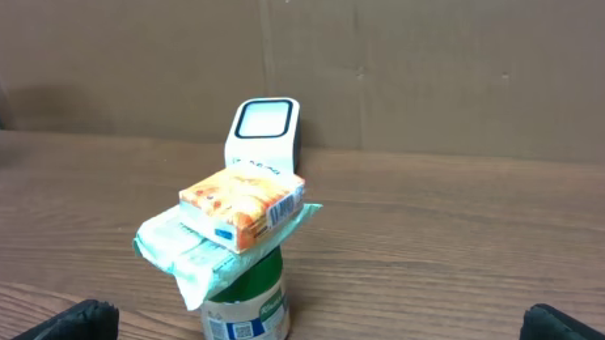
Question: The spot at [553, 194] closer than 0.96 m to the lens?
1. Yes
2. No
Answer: 1. Yes

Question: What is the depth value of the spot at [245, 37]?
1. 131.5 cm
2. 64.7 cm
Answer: 2. 64.7 cm

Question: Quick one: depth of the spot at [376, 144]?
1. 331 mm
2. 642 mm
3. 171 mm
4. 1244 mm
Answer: 2. 642 mm

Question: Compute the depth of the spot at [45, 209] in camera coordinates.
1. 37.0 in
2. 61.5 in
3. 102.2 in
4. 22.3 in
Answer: 4. 22.3 in

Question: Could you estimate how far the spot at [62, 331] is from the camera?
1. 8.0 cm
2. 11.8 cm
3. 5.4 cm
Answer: 1. 8.0 cm

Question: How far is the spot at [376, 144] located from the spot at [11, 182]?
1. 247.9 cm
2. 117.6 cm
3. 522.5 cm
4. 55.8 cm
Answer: 4. 55.8 cm

